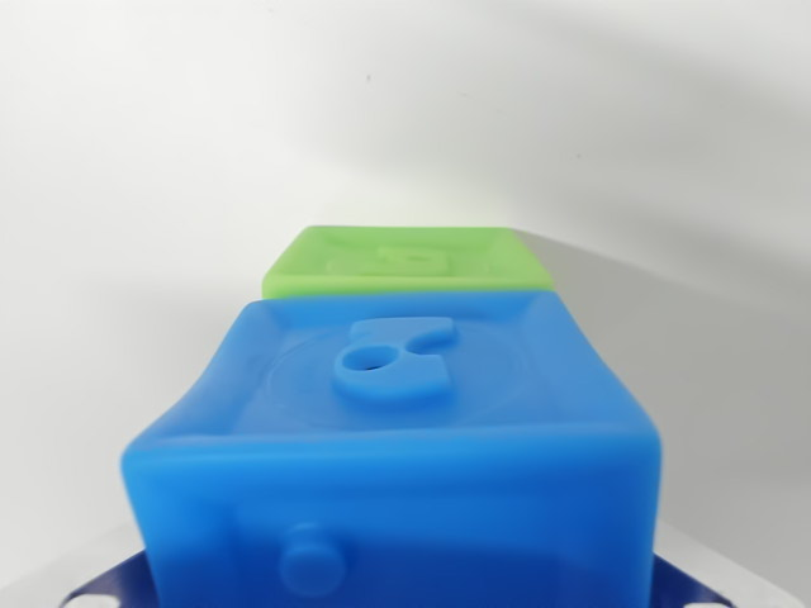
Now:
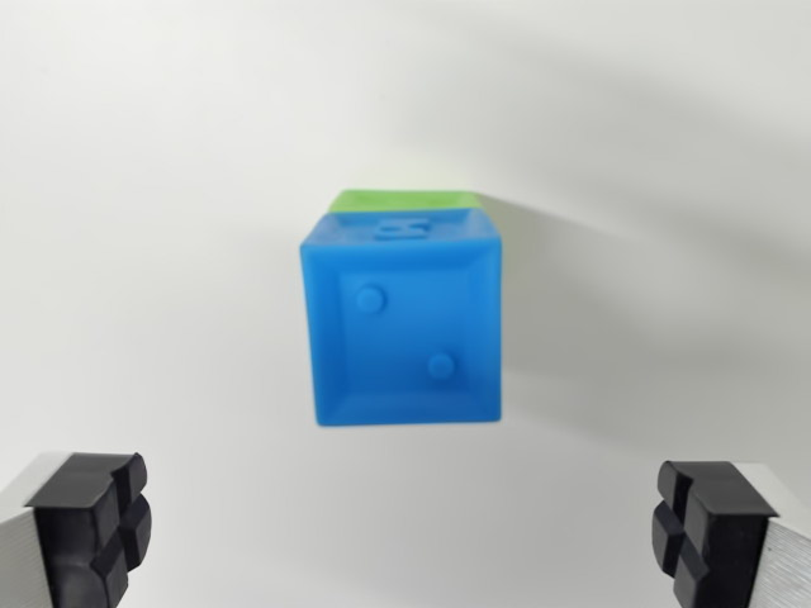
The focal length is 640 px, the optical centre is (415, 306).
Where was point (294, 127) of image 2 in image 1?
[223, 126]
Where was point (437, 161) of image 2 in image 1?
[458, 181]
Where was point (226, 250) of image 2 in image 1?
[121, 321]
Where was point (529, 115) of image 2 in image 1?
[609, 106]
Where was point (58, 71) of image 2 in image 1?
out of view
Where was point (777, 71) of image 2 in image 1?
out of view
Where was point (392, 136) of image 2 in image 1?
[384, 140]
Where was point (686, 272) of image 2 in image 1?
out of view
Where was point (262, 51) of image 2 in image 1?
out of view
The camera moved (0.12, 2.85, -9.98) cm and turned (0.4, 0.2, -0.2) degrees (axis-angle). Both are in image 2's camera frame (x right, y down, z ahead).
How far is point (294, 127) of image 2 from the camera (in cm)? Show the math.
In image 1: (223, 126)
Lens distortion: small
With the camera's turn undone = (223, 126) rotated by (-0.4, -0.2, 0.2) degrees = (222, 130)
Parallax in x = 222 − 294 = -72 px
Pixels from centre = 222 − 415 = -193 px
Depth = (focal length × move right − pixels from centre × move ahead) ÷ parallax = (640 × 0.12 − (-193) × (-9.98)) ÷ (-72) = (76.8 − 1926.14) ÷ (-72) = -1849.34 ÷ (-72) = 25.7 cm
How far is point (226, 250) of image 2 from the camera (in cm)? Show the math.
In image 1: (121, 321)
Lens distortion: small
With the camera's turn undone = (121, 321) rotated by (-0.4, -0.2, 0.2) degrees = (118, 324)
Parallax in x = 118 − 226 = -108 px
Pixels from centre = 118 − 415 = -297 px
Depth = (focal length × move right − pixels from centre × move ahead) ÷ parallax = (640 × 0.12 − (-297) × (-9.98)) ÷ (-108) = (76.8 − 2964.06) ÷ (-108) = -2887.26 ÷ (-108) = 26.7 cm
